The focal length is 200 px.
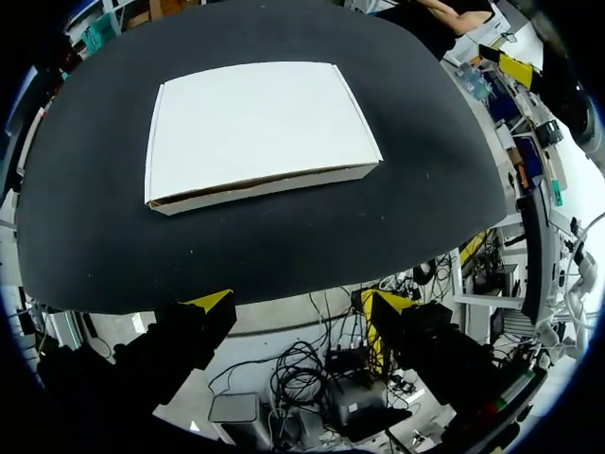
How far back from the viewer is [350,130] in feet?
0.522

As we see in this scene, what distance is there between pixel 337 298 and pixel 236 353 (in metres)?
0.534

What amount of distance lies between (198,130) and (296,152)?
0.271 feet

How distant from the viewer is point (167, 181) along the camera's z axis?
0.120 metres

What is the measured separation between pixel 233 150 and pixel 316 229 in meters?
0.098

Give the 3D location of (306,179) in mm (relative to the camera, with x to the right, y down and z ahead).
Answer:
(2, -36, 164)

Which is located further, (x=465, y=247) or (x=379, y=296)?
(x=465, y=247)

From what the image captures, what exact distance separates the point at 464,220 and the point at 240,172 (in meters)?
0.305

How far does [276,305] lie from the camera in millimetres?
807

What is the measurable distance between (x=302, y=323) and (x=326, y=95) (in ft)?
2.844

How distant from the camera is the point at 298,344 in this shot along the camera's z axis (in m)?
0.765

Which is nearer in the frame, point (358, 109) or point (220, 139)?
point (220, 139)

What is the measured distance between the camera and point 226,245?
16.2cm

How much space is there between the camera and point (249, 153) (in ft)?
0.449

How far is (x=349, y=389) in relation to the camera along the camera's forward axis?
0.631 meters

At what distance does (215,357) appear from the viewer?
2.247ft

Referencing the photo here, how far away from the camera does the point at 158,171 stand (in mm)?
119

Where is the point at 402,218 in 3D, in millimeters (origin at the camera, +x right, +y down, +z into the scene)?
(109, -5, 203)

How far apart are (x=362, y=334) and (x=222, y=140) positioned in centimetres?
99.2

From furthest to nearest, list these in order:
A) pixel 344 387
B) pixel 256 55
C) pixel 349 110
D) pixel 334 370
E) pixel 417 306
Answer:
pixel 334 370 → pixel 344 387 → pixel 256 55 → pixel 349 110 → pixel 417 306

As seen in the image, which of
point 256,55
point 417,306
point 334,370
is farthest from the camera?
point 334,370

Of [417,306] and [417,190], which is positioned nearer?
[417,306]

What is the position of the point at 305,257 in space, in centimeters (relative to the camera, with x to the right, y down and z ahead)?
(0.1, 3.1, 17.5)
